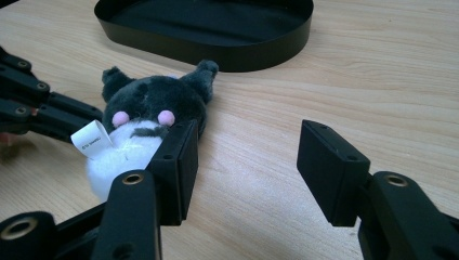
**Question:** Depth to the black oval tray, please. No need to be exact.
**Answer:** Approx. 11 inches

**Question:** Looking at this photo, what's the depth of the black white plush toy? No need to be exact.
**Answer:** Approx. 6 inches

